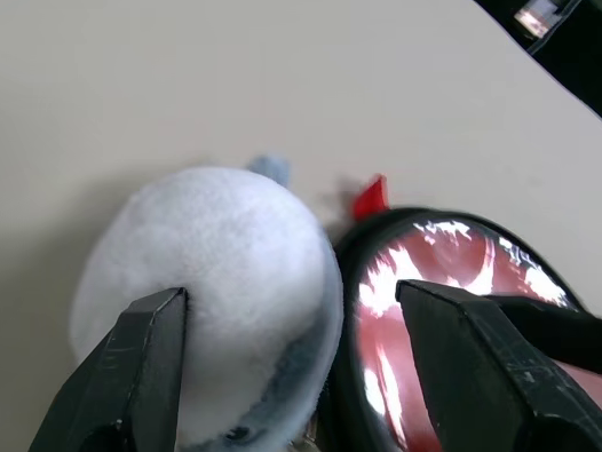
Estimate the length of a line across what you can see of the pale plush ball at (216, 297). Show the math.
True span ≈ 6.8 cm
Opposite edges: (124, 207), (318, 398)
Apparent span = √((318 − 124)² + (398 − 207)²) = 272 px
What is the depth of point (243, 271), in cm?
10.0
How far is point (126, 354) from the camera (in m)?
0.07
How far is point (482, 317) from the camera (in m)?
0.08
